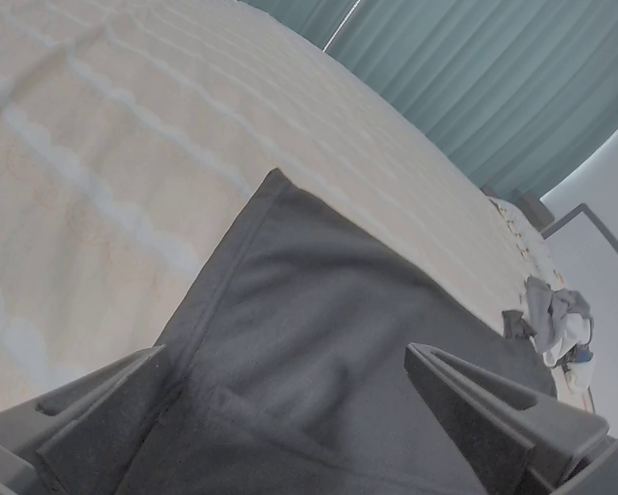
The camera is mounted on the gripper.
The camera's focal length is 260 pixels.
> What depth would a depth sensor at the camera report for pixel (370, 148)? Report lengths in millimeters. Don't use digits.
four hundred five millimetres
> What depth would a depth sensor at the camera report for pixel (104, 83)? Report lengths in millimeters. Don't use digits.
one hundred forty-one millimetres
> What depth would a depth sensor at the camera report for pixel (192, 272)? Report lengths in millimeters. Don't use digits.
one hundred twenty millimetres
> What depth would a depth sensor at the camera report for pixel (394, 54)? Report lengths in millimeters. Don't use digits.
one thousand one hundred thirty-three millimetres
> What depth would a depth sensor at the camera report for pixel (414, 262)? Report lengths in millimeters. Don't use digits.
two hundred sixty-nine millimetres
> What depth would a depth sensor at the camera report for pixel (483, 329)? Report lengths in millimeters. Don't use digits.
two hundred eighty millimetres
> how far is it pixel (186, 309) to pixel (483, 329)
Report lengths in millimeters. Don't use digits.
three hundred twenty-seven millimetres
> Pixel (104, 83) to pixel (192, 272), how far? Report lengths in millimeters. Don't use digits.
one hundred seventy-four millimetres
